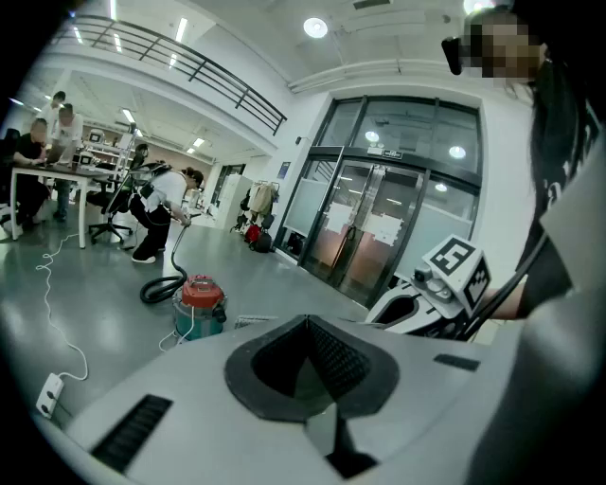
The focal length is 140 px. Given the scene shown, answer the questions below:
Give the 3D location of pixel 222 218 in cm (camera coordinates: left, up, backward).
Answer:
(258.7, 75.3, -402.3)

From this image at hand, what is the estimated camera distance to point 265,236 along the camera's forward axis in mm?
3053

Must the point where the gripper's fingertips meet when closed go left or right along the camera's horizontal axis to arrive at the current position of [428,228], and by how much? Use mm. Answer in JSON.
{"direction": "right", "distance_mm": 1884}

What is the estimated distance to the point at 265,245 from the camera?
3048 millimetres

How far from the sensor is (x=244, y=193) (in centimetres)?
394.2

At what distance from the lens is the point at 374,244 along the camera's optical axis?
7.490 feet

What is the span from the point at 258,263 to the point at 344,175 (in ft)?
7.834

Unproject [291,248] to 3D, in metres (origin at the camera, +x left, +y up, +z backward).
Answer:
(0.347, -0.147, -3.407)

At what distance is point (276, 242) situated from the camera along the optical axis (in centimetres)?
355.8

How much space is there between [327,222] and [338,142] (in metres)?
2.000

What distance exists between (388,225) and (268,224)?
2331 mm

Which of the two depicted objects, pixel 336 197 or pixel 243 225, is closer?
pixel 336 197

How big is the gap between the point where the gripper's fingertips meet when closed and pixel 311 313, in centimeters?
171.9

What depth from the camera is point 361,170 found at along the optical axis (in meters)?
2.492

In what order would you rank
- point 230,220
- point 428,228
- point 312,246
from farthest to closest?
point 230,220 > point 312,246 > point 428,228

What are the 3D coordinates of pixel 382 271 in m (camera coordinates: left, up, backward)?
(-1.262, -0.477, -2.169)

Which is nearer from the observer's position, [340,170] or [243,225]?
[340,170]

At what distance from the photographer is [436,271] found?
15.5 centimetres

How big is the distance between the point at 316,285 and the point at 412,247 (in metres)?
1.718

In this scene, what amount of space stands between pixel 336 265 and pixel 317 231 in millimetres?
813

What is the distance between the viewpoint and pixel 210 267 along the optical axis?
5.450 ft

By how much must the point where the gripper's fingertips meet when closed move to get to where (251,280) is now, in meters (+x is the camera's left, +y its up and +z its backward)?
(0.735, -0.462, -1.702)

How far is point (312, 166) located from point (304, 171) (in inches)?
9.98

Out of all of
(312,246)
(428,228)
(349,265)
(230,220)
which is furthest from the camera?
(230,220)

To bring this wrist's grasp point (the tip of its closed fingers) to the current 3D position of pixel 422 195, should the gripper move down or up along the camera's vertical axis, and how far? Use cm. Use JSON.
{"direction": "up", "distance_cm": 79.7}

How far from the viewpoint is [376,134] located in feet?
7.990
